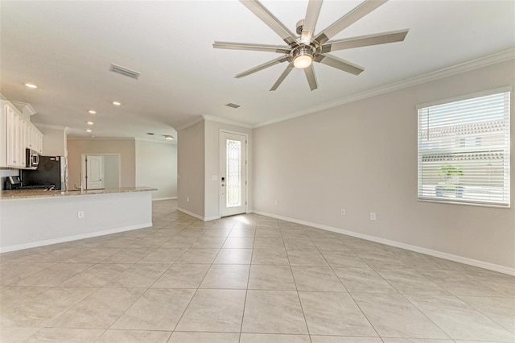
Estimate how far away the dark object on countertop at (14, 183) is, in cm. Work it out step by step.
Endpoints: (5, 182), (21, 182)
True size ~ 33.6 cm
Apparent size = 21 - 5 = 16 px
Focal length ~ 190 px
Distance from the camera = focal length * true size / apparent size = 190 * 33.6 / 16 = 399.0 cm
